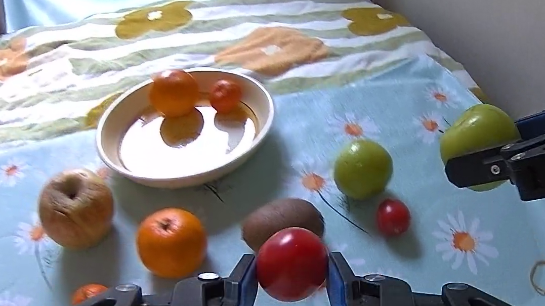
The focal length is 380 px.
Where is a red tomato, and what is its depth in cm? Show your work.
Location: (292, 261)
Endpoints: (291, 227), (291, 301)
Size in pixels = 301 - 227 = 74 px
Real size ≈ 2.9 cm
Depth = focal length × real size / size in pixels = 380 × 2.9 / 74 = 14.9 cm
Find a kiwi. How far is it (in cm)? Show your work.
Location: (283, 214)
Endpoints: (241, 231), (320, 214)
Size in pixels = √((320 - 241)² + (231 - 214)²) = 81 px
Real size ≈ 6.5 cm
Depth = focal length × real size / size in pixels = 380 × 6.5 / 81 = 30.5 cm
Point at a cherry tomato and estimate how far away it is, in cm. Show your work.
Location: (393, 216)
Endpoints: (393, 199), (393, 235)
Size in pixels = 235 - 199 = 36 px
Real size ≈ 3.1 cm
Depth = focal length × real size / size in pixels = 380 × 3.1 / 36 = 32.7 cm
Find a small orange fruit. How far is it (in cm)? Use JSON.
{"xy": [171, 238], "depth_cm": 27.1}
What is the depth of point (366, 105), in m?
0.464
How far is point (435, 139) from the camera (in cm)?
41.9
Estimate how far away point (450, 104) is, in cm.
46.9
